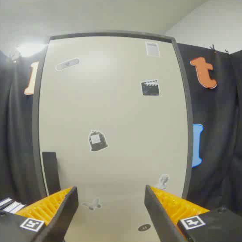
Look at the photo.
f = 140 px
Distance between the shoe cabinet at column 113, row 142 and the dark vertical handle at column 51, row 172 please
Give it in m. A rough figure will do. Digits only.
0.14
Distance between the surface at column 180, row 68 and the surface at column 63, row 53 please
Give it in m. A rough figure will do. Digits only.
0.29
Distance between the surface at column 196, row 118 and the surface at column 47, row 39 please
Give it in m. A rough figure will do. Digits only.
0.89
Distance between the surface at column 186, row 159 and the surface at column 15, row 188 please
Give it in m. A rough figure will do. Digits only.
1.04
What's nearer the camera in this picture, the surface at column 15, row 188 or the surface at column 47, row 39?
surface at column 47, row 39
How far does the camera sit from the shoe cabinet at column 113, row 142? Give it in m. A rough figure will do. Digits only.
0.29
